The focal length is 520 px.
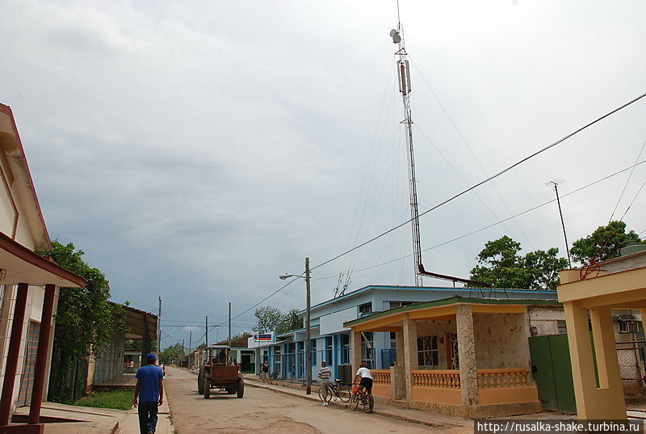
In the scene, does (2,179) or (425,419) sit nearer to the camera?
(2,179)

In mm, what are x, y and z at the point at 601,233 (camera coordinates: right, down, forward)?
(18219, 1055, 34188)

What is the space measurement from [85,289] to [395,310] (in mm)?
11369

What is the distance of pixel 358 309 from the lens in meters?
28.4

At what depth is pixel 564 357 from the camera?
13961 millimetres

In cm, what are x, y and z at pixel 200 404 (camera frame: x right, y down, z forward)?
(-473, 725, 2025)

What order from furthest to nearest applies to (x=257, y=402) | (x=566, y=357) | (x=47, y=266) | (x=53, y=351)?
(x=257, y=402), (x=53, y=351), (x=566, y=357), (x=47, y=266)

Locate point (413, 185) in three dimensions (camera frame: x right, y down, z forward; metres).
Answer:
(4.08, -1.41, 23.50)

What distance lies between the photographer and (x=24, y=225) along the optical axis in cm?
1341

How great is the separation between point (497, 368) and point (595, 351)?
352cm

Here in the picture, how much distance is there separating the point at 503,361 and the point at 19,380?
548 inches

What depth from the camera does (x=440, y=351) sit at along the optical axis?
65.9 feet

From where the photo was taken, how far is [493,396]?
14.2 meters

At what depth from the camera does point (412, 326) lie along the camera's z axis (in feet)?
57.5

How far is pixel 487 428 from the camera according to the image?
1230cm

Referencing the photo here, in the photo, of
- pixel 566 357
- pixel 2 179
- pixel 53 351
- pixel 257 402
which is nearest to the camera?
pixel 2 179

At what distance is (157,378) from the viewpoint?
10164mm

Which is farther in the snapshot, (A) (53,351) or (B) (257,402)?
(B) (257,402)

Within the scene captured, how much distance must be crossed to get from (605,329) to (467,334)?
376cm

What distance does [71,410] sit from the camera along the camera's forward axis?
582 inches

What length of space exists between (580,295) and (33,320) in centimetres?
1420

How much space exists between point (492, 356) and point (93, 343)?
554 inches

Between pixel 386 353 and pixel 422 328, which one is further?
pixel 386 353
